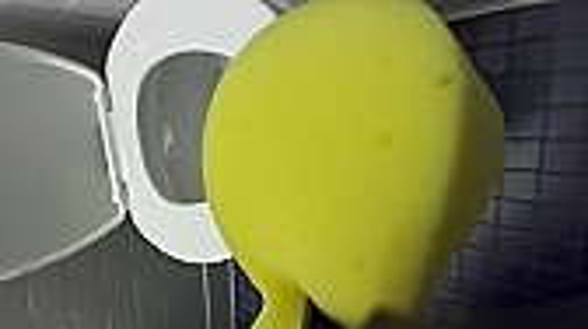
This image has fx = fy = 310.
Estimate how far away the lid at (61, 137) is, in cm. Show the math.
Real span ≈ 33.8 cm
Endpoints: (61, 57), (61, 257)
Apparent span = 257 − 57 = 200 px
Depth = focal length × real span / apparent span = 310 × 33.8 / 200 = 52.4 cm
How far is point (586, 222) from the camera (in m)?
0.453
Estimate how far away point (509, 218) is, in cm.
51.7
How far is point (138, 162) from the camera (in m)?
0.517
